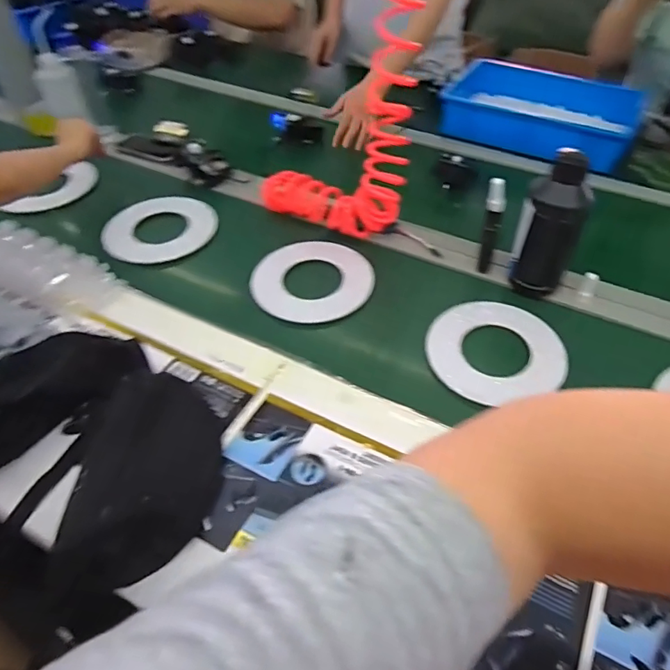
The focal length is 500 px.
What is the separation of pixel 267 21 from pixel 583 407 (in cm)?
164.0

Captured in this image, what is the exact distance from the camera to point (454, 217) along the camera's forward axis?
1019 mm

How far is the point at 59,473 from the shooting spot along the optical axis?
63.1cm

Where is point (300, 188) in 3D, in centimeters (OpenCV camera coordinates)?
(-6.0, -26.0, 89.1)

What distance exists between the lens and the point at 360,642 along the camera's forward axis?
171 millimetres

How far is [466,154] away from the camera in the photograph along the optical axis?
0.970 metres

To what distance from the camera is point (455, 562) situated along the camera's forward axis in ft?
0.614

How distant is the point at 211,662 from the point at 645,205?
3.784 ft

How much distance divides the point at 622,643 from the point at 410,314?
702 millimetres

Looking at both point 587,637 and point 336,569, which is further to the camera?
point 587,637

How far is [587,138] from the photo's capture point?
3.316 ft

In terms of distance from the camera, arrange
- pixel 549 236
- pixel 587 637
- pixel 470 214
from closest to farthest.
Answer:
pixel 587 637
pixel 549 236
pixel 470 214

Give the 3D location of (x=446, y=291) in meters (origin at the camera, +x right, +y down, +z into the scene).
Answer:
(0.231, -0.089, 1.014)

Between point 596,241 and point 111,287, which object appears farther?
point 596,241

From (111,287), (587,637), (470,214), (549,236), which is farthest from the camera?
(470,214)

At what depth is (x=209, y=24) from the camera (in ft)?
5.587

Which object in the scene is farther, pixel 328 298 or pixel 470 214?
pixel 470 214

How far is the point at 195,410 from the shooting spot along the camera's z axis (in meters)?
0.621

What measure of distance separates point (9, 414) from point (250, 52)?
4.065ft

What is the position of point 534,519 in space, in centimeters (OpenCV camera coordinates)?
(8.1, 7.5, 19.6)

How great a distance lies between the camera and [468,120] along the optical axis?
108.9cm

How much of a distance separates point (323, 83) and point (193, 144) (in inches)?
22.00

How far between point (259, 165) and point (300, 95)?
7.83 inches
